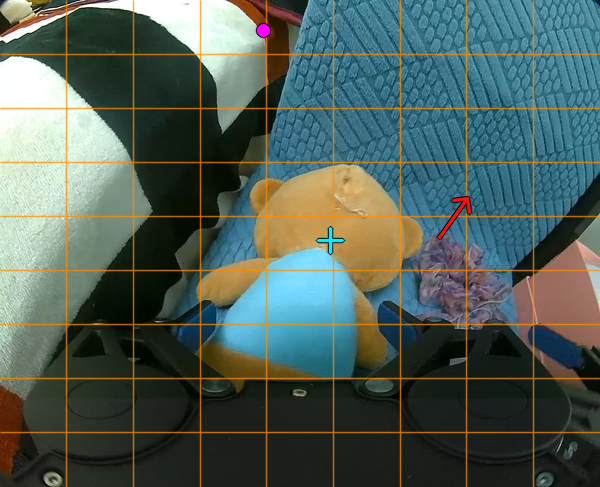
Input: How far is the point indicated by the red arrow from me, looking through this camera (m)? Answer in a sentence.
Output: The depth of the point indicated by the red arrow is 0.218 m.
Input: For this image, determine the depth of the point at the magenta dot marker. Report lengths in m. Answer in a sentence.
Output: The point at the magenta dot marker sits 0.217 m from the camera.
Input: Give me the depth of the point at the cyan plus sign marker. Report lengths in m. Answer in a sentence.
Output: Looking through the camera, the point at the cyan plus sign marker is about 0.148 m away.
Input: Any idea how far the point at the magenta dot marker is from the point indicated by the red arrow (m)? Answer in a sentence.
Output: The direct distance between the point at the magenta dot marker and the point indicated by the red arrow works out to 0.249 m.
